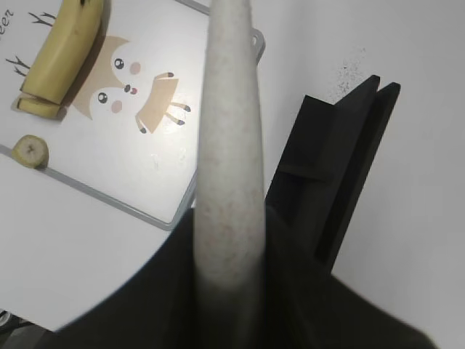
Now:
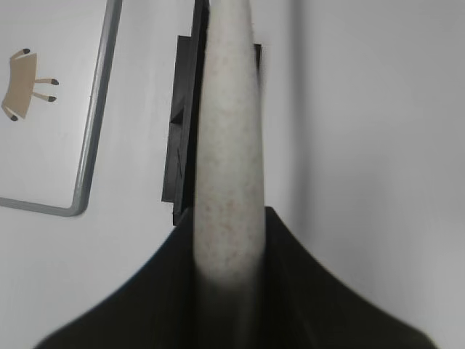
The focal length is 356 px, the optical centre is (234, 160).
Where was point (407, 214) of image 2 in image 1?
out of view
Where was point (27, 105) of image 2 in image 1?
[158, 122]
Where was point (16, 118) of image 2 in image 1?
[145, 131]
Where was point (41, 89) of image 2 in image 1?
[174, 112]
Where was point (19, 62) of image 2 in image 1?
[161, 82]
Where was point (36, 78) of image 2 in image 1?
[172, 101]
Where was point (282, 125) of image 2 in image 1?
[380, 202]
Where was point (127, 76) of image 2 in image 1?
hidden
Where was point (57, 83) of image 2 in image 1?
[189, 110]
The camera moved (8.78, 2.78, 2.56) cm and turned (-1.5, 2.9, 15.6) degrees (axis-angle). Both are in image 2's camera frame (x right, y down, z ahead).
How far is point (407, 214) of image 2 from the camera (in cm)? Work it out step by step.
Match in image 1: out of view, so can't triangulate
Estimated depth ~ 34.8 cm
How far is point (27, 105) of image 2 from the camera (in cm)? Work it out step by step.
Match in image 1: (158, 122)
Lens distortion: small
Corrected for the turn = (158, 122) rotated by (1.5, -2.9, -15.6) degrees = (130, 137)
Disparity in x = 130 - 27 = 103 px
Pixels from centre = 130 - 234 = -104 px
Depth = (focal length * move right - pixels from centre * move ahead) / disparity = (356 * 8.78 - (-104) * 2.56) / 103 = (3125.68 - (-266.24)) / 103 = 3391.92 / 103 = 32.9 cm
